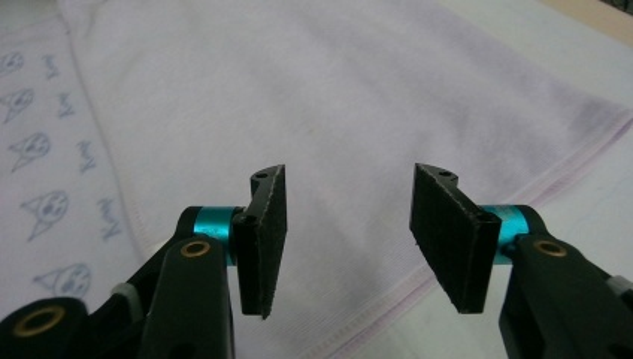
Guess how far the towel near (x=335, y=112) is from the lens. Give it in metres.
0.212 m.
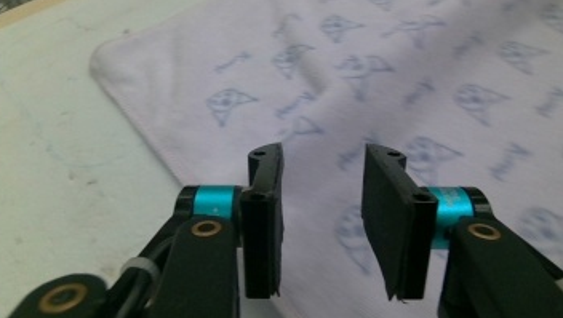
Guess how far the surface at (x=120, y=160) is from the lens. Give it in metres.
0.195 m.
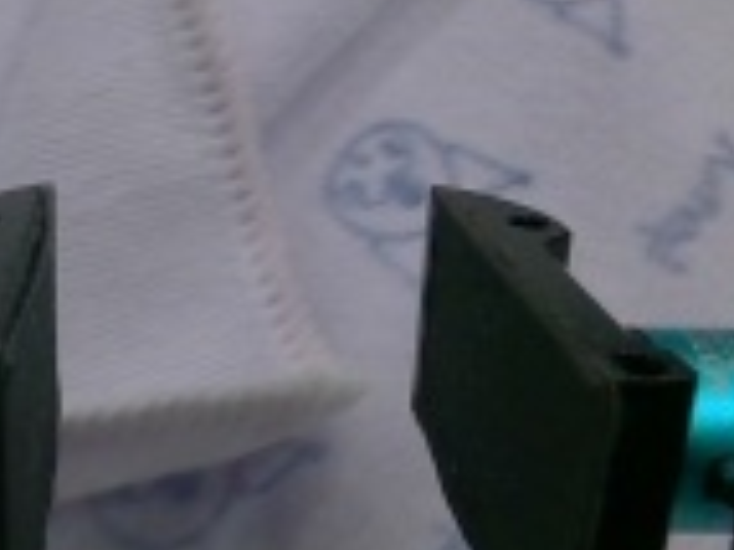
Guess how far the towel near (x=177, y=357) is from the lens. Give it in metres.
0.123 m.
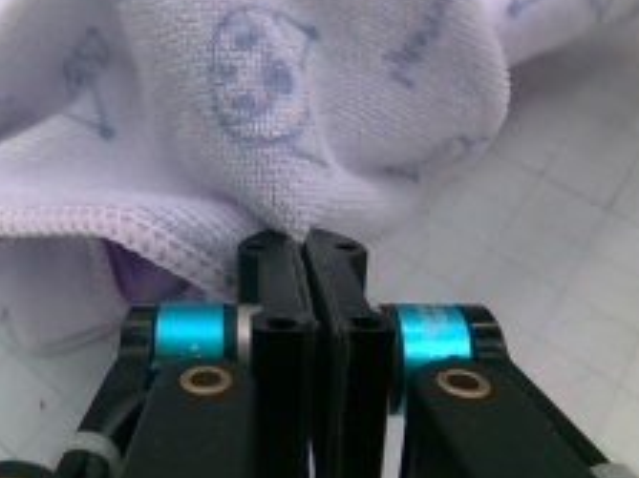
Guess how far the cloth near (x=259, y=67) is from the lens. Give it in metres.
0.118 m.
